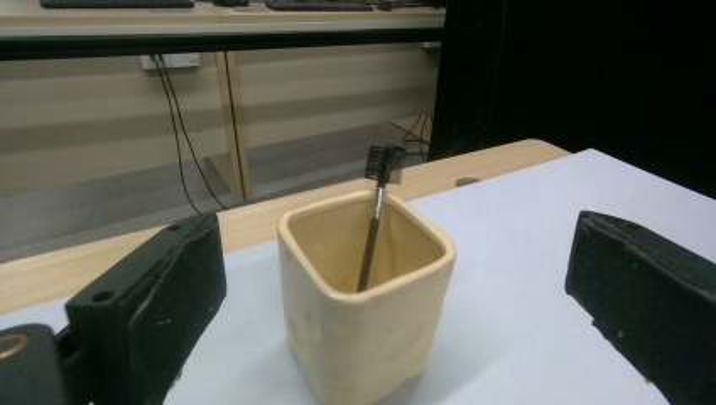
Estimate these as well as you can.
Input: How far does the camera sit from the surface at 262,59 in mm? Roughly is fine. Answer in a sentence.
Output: The surface at 262,59 lies at roughly 1326 millimetres from the camera.
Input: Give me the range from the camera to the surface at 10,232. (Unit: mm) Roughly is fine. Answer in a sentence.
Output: Along the camera's viewing axis, the surface at 10,232 is 1314 millimetres out.
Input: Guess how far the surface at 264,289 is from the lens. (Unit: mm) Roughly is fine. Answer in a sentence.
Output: The surface at 264,289 sits 309 millimetres from the camera.
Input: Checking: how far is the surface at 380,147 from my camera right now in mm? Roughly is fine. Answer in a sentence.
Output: The range from the camera to the surface at 380,147 is 241 millimetres.
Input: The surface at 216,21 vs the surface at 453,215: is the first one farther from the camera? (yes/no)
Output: Yes
